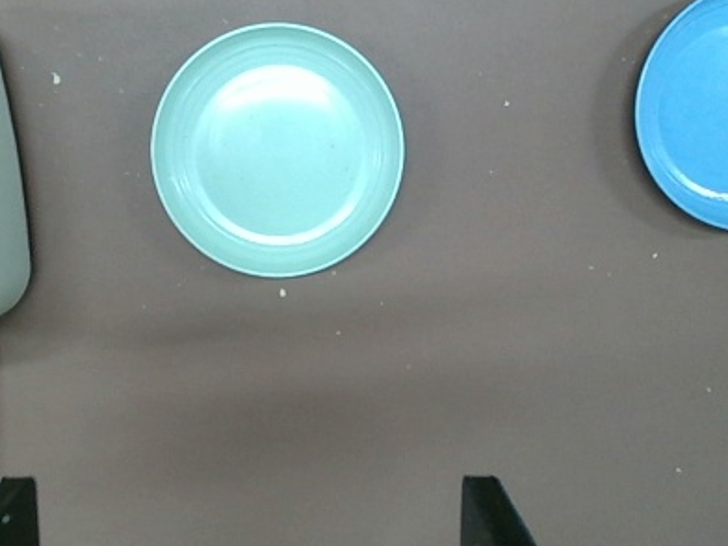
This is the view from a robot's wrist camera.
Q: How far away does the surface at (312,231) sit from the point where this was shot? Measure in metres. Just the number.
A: 0.587
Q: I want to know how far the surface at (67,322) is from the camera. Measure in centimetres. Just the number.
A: 59.0
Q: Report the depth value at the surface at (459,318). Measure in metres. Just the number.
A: 0.621
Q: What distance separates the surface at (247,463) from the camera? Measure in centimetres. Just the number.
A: 62.8
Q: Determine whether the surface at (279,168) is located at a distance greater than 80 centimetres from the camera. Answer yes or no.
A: no
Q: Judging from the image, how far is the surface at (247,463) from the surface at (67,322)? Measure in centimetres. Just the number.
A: 19.6
